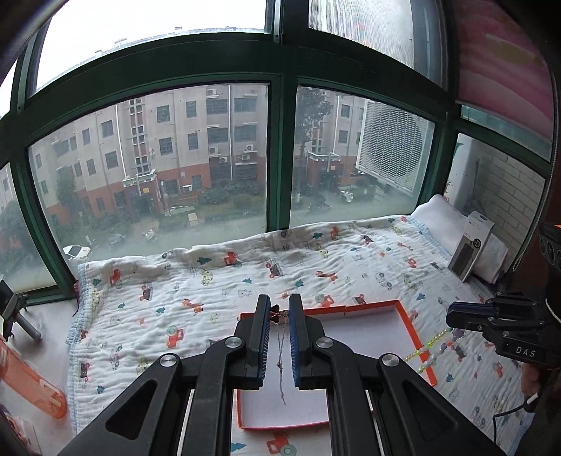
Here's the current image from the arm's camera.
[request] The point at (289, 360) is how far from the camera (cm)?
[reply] 31 centimeters.
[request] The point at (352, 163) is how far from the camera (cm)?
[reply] 53 centimeters.
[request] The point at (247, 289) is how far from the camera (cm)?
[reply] 42 centimeters.
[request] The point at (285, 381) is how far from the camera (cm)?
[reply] 28 centimeters.
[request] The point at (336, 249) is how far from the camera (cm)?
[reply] 54 centimeters.
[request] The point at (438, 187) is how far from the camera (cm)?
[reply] 65 centimeters.
